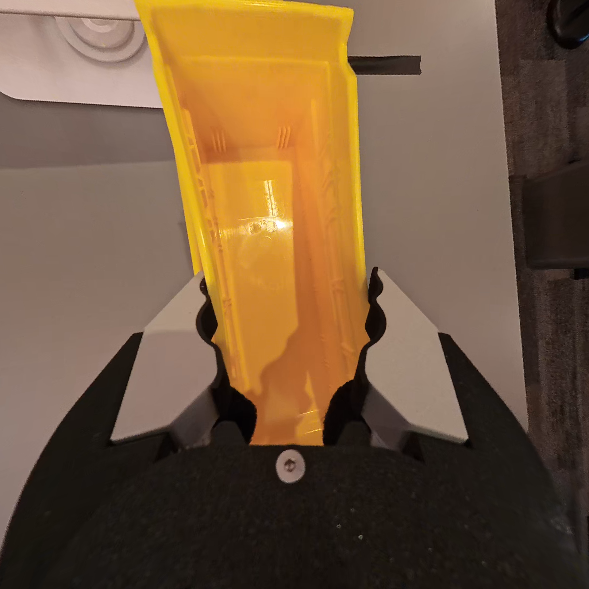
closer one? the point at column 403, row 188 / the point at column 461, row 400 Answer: point at column 461, row 400
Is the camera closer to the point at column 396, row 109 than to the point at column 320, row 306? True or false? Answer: false
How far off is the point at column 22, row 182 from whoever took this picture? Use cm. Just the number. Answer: 26.3
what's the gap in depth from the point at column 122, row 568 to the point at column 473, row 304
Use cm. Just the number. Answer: 34.1
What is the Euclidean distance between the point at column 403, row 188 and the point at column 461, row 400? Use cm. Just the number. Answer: 35.0
